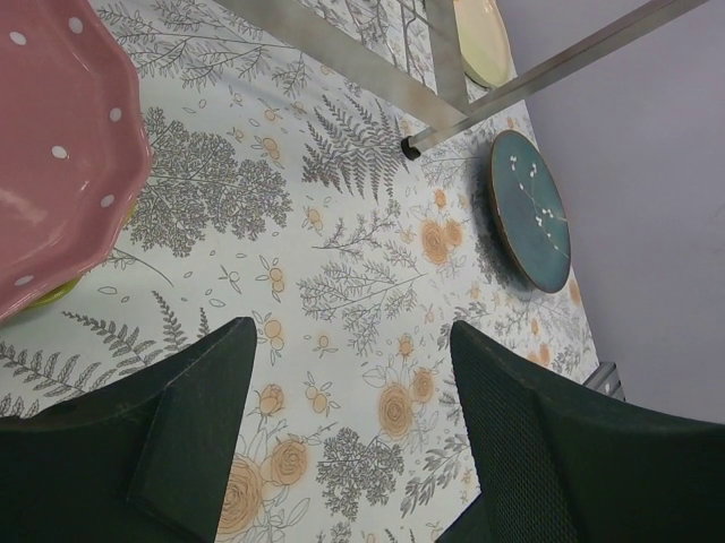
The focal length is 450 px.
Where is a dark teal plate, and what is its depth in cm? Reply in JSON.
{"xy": [529, 209], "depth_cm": 60.1}
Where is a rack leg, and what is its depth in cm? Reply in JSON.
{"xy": [453, 109], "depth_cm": 36.6}
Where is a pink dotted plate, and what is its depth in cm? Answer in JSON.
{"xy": [58, 146], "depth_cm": 19.5}
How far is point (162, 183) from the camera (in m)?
0.254
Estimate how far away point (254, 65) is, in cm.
32.4
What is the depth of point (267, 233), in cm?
30.0
